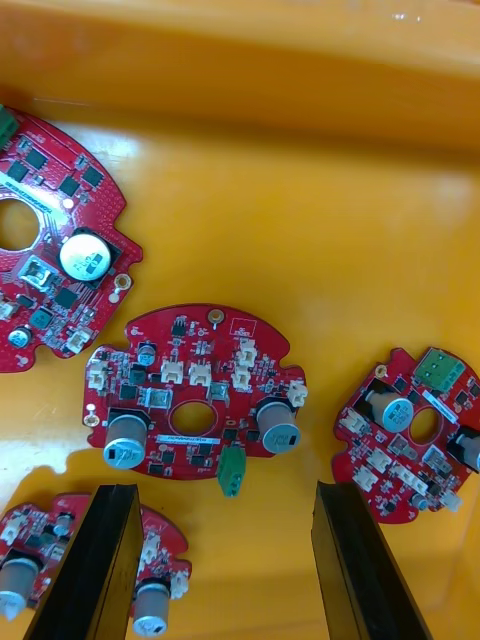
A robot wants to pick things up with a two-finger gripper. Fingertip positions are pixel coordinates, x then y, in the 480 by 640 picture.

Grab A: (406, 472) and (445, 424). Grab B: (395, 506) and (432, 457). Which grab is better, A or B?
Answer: B

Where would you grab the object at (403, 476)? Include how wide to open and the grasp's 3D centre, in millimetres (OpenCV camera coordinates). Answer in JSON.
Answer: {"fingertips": [[379, 521], [439, 436]], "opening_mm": 51, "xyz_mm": [89, 84, 193]}

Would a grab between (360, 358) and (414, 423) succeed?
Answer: Yes

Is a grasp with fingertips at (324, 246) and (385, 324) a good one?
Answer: No

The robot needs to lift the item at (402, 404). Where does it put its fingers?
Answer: [[345, 386], [395, 435]]

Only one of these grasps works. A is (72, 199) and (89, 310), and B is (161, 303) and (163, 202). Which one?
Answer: A

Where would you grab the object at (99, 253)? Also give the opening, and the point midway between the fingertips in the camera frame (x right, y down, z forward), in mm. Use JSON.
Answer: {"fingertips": [[84, 201], [92, 307]], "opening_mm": 37, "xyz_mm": [-51, -20, 140]}

